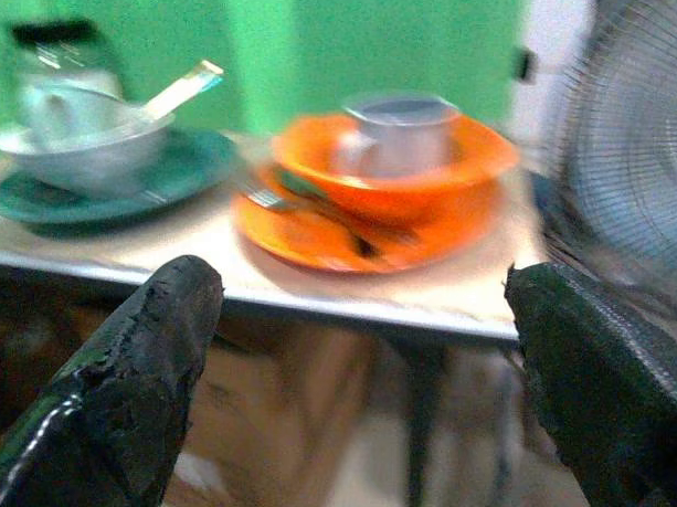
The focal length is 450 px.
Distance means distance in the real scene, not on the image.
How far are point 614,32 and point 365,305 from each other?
1.444 ft

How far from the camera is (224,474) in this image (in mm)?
694

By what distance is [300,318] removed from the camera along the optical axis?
27.4 centimetres

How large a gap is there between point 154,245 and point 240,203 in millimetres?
74

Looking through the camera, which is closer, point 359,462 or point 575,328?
point 575,328

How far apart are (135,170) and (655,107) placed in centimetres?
52.5

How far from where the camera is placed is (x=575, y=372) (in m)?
0.074

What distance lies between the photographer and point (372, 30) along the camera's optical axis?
0.473 m

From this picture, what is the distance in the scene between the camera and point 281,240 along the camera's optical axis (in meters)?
0.321

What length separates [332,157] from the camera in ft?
1.273

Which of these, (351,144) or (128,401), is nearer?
(128,401)

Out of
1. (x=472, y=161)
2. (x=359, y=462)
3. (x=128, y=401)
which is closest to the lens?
(x=128, y=401)

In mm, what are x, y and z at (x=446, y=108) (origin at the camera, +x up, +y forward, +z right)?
(108, 334, 81)

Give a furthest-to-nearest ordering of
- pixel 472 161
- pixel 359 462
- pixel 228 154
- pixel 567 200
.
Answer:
pixel 359 462 > pixel 567 200 > pixel 228 154 > pixel 472 161

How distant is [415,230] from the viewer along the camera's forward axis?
31.7 cm

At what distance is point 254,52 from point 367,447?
0.734m

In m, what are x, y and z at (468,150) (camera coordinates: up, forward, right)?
(0.081, 0.354, 0.104)

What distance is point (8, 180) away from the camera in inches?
15.72

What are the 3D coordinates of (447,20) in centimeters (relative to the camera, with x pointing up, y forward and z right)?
(23.6, 44.8, 11.1)

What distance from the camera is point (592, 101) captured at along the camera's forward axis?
1.608 ft

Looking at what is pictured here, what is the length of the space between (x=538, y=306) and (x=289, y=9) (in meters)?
0.499

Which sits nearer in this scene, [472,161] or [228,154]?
[472,161]
